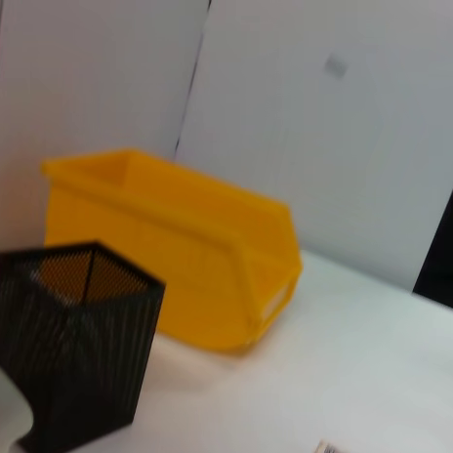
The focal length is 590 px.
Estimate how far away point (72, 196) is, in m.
0.503
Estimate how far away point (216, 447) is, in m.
0.413
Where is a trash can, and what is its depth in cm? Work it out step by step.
Pixel: (178, 258)
Edge pixels: (48, 206), (292, 294)
Apparent span = sqrt((292 - 48)^2 + (294 - 206)^2) = 259 px
Actual span: about 23.8 cm
Distance from the camera = focal length * actual span / apparent span = 590 * 23.8 / 259 = 54.2 cm
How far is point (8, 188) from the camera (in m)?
0.544
